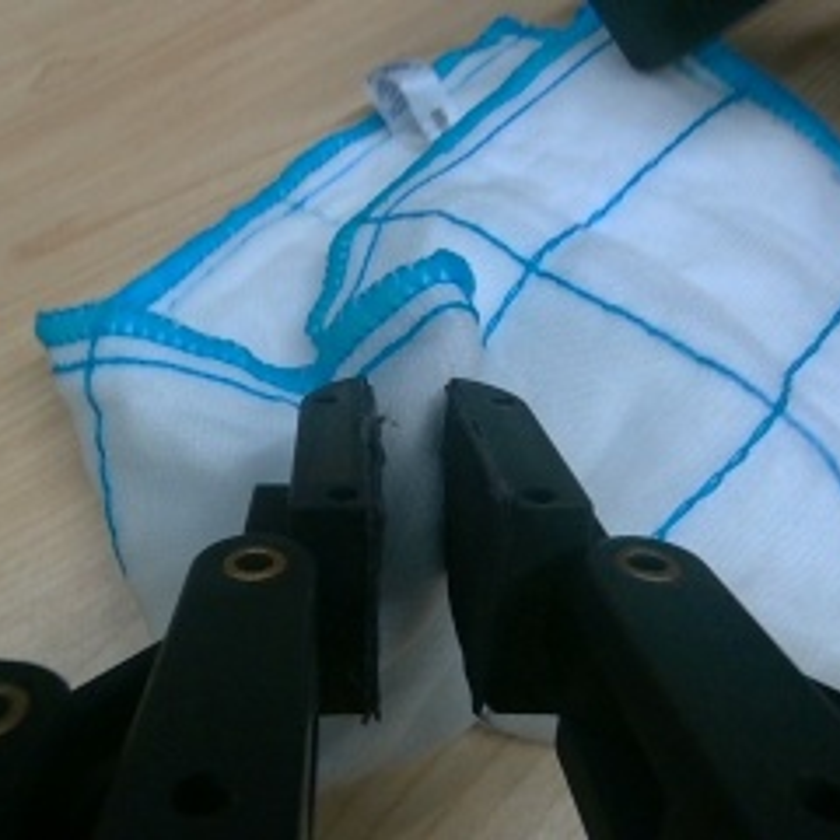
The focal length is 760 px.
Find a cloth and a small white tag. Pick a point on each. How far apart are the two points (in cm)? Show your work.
Cloth: at (782, 341), depth ≈ 15.0 cm
Small white tag: at (404, 89), depth ≈ 18.4 cm
Gap across the image ≈ 9.7 cm
Depth gap = 18.4 - 15.0 = 3.4 cm
Distance = √(gap across the image² + depth gap²) = √(9.7² + 3.4²) = 10.3 cm
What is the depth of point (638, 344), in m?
0.141
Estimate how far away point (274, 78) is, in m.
0.211
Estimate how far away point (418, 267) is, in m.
0.131
